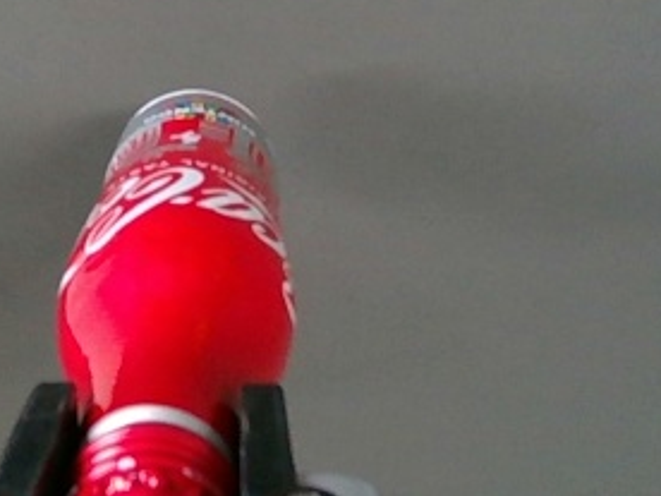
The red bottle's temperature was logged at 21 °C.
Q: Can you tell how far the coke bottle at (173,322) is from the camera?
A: 0.158 meters.
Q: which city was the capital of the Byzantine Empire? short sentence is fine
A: Constantinople was the capital of the Byzantine Empire.
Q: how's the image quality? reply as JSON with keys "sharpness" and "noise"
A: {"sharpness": "soft", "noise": "grainy"}
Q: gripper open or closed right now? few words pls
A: Partly open, around the bottle neck
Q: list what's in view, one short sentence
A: A red Coca-Cola bottle and two dark gripper fingers are in view against a plain grey surface.
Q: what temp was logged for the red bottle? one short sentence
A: The red bottle was logged at 21 °C.
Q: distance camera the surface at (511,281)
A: 0.429 meters.
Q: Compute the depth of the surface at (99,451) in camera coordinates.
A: 0.133 meters.
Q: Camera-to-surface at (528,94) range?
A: 0.397 meters.
